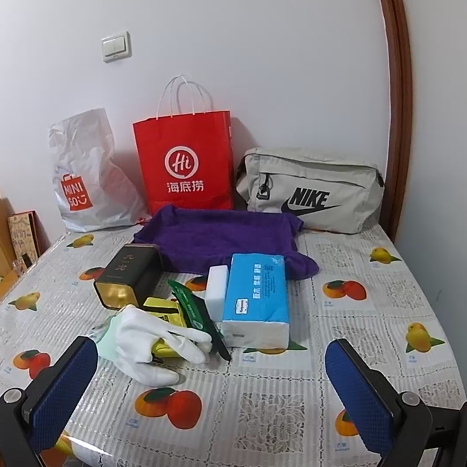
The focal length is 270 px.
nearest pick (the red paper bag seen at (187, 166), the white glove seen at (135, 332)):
The white glove
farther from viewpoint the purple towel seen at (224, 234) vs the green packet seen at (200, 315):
The purple towel
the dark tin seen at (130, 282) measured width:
94 millimetres
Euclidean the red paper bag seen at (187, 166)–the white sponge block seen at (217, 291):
379 millimetres
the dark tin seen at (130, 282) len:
142 millimetres
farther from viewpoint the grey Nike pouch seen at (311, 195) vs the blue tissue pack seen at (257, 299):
The grey Nike pouch
